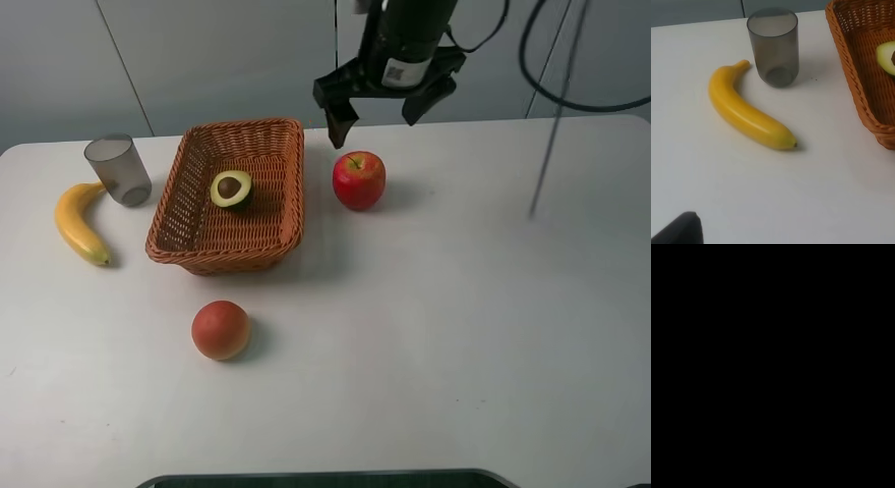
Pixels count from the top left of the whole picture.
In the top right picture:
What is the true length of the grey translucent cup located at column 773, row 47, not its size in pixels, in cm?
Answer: 12.8
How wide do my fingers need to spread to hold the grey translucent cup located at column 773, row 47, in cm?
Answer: 7.4
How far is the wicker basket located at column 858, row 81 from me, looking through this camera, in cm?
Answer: 39.7
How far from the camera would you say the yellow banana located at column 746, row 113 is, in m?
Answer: 0.416
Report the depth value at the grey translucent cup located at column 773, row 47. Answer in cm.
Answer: 43.6
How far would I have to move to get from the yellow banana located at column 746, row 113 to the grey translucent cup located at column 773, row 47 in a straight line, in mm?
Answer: 111
